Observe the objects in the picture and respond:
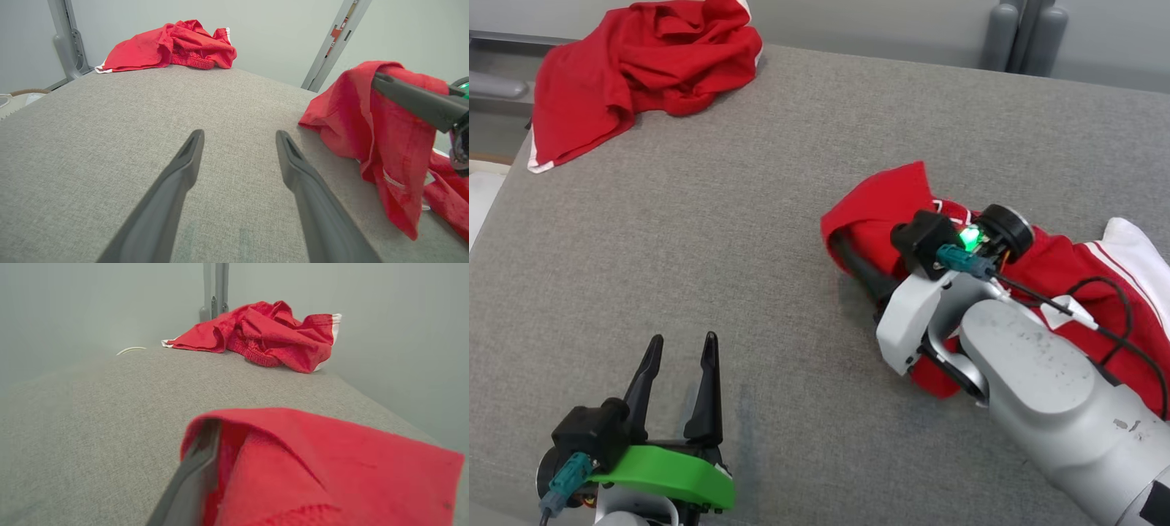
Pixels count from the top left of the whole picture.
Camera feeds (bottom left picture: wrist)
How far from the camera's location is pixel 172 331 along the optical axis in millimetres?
905

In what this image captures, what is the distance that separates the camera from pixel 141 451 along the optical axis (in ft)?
0.786

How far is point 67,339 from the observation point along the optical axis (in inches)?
28.46

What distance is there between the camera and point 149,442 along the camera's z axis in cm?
24.8

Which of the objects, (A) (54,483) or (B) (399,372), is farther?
(B) (399,372)

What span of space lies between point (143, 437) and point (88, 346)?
658 mm

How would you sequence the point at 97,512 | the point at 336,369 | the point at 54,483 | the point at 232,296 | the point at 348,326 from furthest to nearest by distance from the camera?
the point at 232,296
the point at 336,369
the point at 348,326
the point at 54,483
the point at 97,512

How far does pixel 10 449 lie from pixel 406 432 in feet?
1.449

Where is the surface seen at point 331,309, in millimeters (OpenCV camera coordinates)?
(252, -220, 641)

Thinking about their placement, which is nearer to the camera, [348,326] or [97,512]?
[97,512]

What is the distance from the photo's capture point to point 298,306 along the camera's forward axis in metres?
0.728

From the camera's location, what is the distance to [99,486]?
0.690 feet

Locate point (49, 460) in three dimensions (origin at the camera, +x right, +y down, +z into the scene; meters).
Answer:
(-0.180, 0.065, 0.232)

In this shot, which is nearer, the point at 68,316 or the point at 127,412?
the point at 127,412

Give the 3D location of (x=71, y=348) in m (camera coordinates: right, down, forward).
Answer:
(-0.497, -0.138, 0.742)

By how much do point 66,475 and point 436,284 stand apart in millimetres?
635

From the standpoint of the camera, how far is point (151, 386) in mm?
328

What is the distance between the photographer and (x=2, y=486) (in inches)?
8.39

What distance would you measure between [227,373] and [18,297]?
25.06 inches

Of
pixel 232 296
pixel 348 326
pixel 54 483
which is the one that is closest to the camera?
pixel 54 483

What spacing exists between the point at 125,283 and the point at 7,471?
0.665 m

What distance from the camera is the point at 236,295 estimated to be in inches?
37.77

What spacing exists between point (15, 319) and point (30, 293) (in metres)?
0.077
